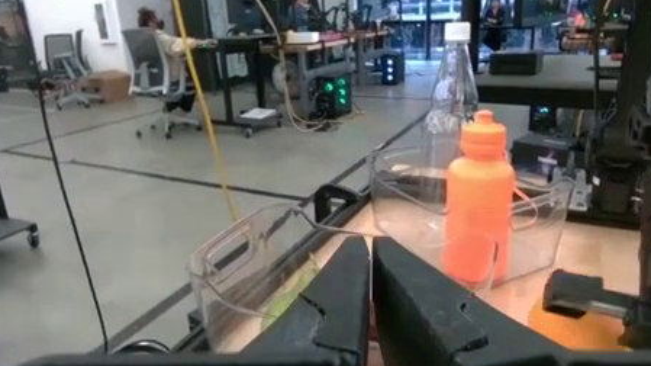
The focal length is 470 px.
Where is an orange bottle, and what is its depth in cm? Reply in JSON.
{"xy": [480, 196], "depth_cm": 50.0}
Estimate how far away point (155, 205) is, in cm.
296.8
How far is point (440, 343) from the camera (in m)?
0.06
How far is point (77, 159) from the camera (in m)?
3.96
